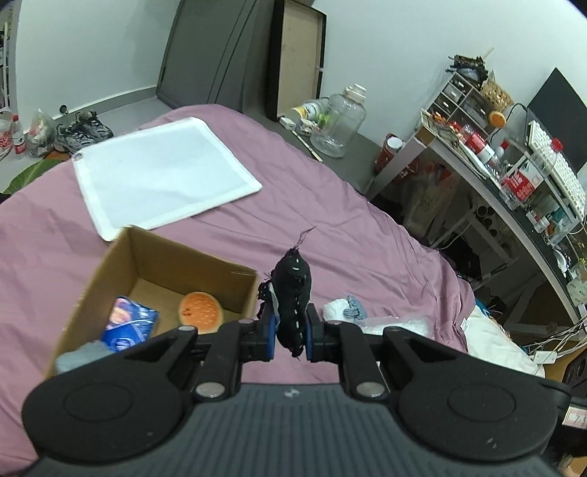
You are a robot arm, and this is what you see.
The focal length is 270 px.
<question>How far is the spot at pixel 245,170 away from the bed at 330,206 (cm)?</question>
<answer>18.7 centimeters</answer>
<question>is there a blue packet here
Return a boolean.</question>
<answer>True</answer>
<question>In this picture, how far from the camera is the spot at pixel 392,37 (cm)?</question>
<answer>75.3 centimeters</answer>
<question>Looking at this photo, what's the depth of the open cardboard box at 172,264 (cm)?</question>
<answer>28.2 centimeters</answer>
